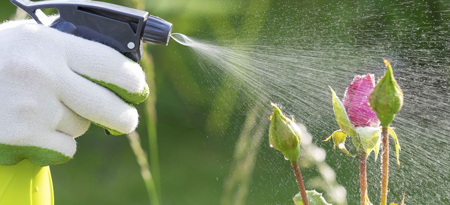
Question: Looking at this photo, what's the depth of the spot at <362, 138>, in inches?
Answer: 19.9 in

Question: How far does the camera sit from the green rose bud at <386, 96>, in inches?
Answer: 18.5 in

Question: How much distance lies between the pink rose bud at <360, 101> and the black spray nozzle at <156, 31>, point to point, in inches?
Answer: 7.2 in

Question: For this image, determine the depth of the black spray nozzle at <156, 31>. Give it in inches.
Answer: 23.5 in

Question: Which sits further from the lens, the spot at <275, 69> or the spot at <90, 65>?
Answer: The spot at <275, 69>

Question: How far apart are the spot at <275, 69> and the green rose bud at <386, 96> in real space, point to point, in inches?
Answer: 13.1 in

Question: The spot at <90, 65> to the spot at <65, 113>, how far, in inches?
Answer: 1.7 in

